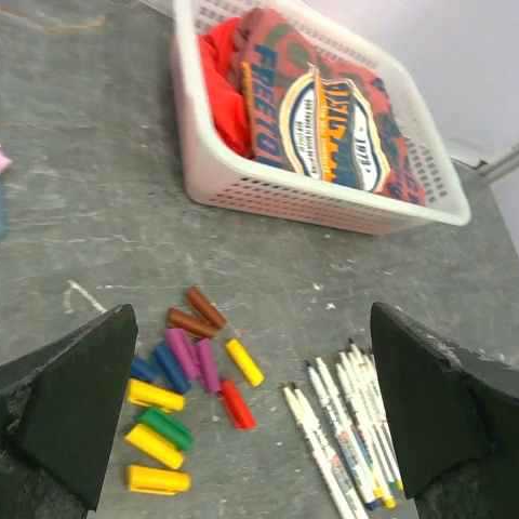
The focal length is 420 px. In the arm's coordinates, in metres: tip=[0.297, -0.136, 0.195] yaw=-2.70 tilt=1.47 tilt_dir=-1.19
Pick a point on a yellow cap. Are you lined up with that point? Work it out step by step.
Yellow cap: pixel (236, 350)
Spot straight below the gripper: (109, 414)
Gap right in the picture ≈ 0.089 m
Gap up in the picture ≈ 0.060 m
Picture right, in the arm's axes = (cos(yaw), sin(yaw)) = (cos(-2.70), sin(-2.70)) = (-0.904, -0.427)
Picture up, in the arm's axes = (-sin(yaw), cos(yaw)) = (0.427, -0.904)
Move = gap right * picture right + gap up * picture up = 0.089 * (-0.904, -0.427) + 0.060 * (0.427, -0.904) = (-0.055, -0.092) m
New position = tip + move = (0.297, -0.136) + (-0.055, -0.092) = (0.242, -0.228) m
Length of the move = sqrt((-0.055)^2 + (-0.092)^2) = 0.107 m
Lined up (within 0.02 m)? 0.107 >= 0.02, so no
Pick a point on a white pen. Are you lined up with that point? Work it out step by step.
White pen: pixel (293, 404)
Spot straight below the gripper: (109, 414)
Gap right in the picture ≈ 0.149 m
Gap up in the picture ≈ 0.025 m
Picture right, in the arm's axes = (cos(yaw), sin(yaw)) = (cos(-2.70), sin(-2.70)) = (-0.904, -0.427)
Picture up, in the arm's axes = (-sin(yaw), cos(yaw)) = (0.427, -0.904)
Move = gap right * picture right + gap up * picture up = 0.149 * (-0.904, -0.427) + 0.025 * (0.427, -0.904) = (-0.124, -0.086) m
New position = tip + move = (0.297, -0.136) + (-0.124, -0.086) = (0.173, -0.222) m
Length of the move = sqrt((-0.124)^2 + (-0.086)^2) = 0.151 m
Lined up (within 0.02 m)? 0.151 >= 0.02, so no
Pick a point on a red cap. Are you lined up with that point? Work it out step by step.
Red cap: pixel (243, 421)
Spot straight below the gripper: (109, 414)
Gap right in the picture ≈ 0.097 m
Gap up in the picture ≈ 0.005 m
Picture right, in the arm's axes = (cos(yaw), sin(yaw)) = (cos(-2.70), sin(-2.70)) = (-0.904, -0.427)
Picture up, in the arm's axes = (-sin(yaw), cos(yaw)) = (0.427, -0.904)
Move = gap right * picture right + gap up * picture up = 0.097 * (-0.904, -0.427) + 0.005 * (0.427, -0.904) = (-0.086, -0.046) m
New position = tip + move = (0.297, -0.136) + (-0.086, -0.046) = (0.211, -0.182) m
Length of the move = sqrt((-0.086)^2 + (-0.046)^2) = 0.098 m
Lined up (within 0.02 m)? 0.098 >= 0.02, so no
